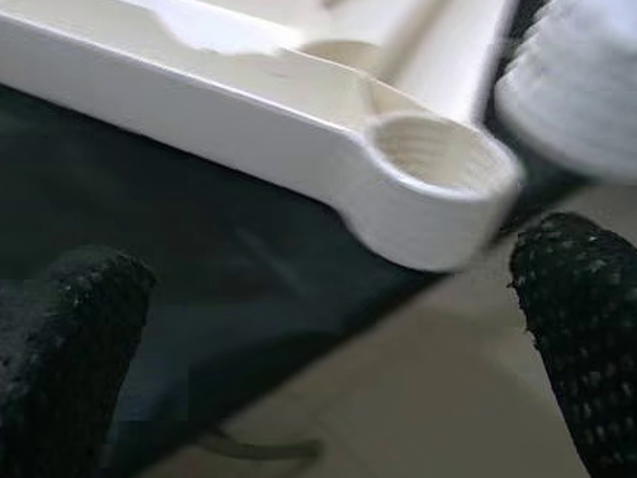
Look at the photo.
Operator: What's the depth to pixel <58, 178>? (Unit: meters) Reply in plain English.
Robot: It's roughly 0.213 m from the lens.
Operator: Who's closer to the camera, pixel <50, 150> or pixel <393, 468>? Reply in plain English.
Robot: Pixel <50, 150>.
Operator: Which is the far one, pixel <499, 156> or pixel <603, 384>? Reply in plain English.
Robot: Looks like pixel <499, 156>.
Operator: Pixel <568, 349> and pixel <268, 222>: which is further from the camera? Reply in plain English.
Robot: Pixel <268, 222>, I'd say.
